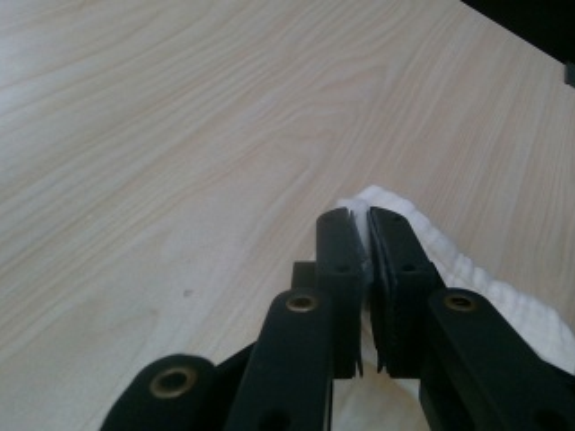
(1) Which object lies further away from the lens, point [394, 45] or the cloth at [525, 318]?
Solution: Point [394, 45] is farther.
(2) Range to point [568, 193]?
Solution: It's roughly 26.9 cm from the lens.
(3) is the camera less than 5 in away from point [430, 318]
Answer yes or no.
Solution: Yes.
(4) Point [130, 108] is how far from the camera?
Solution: About 21.2 cm.
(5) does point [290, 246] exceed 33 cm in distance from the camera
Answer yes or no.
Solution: No.
